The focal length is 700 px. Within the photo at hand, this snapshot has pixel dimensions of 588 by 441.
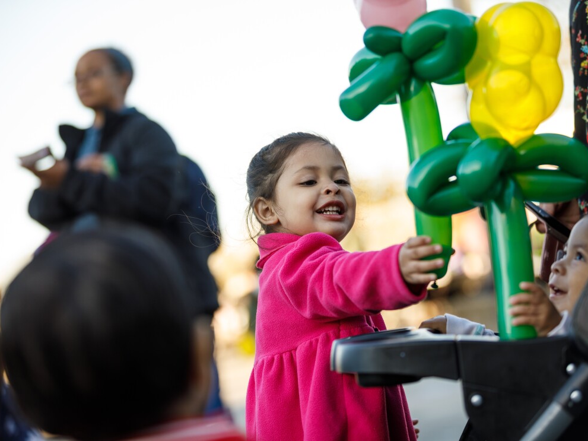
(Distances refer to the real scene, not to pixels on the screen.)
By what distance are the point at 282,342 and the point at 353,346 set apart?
47 centimetres

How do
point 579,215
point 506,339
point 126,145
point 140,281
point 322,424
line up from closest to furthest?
point 140,281
point 506,339
point 322,424
point 579,215
point 126,145

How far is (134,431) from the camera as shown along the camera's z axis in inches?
40.6

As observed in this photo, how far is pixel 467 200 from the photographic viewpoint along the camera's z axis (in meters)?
1.26

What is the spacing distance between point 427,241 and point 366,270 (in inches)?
5.1

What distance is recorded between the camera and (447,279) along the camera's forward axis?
10.7 m

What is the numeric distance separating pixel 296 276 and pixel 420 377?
453mm

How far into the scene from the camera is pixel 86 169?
2.63 metres

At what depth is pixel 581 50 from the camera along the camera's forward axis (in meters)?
1.95

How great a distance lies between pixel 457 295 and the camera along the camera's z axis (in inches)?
427

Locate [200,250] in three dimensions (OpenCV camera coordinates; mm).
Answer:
(-372, 120, 2793)

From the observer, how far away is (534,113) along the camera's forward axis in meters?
1.25

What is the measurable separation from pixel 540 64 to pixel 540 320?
46 centimetres

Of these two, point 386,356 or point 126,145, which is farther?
point 126,145

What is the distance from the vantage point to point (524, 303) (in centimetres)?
121

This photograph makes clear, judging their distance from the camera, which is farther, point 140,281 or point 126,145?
point 126,145

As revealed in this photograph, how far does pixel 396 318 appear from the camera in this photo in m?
10.1

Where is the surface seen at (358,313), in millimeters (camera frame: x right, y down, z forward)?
(136, 198, 1485)

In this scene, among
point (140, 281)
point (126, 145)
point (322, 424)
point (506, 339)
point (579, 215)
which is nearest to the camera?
point (140, 281)

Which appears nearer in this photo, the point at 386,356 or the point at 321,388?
the point at 386,356

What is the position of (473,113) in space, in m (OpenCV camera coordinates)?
(0.34, -0.20, 1.33)

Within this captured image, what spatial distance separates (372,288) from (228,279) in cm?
1084

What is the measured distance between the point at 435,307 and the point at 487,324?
1.99 m
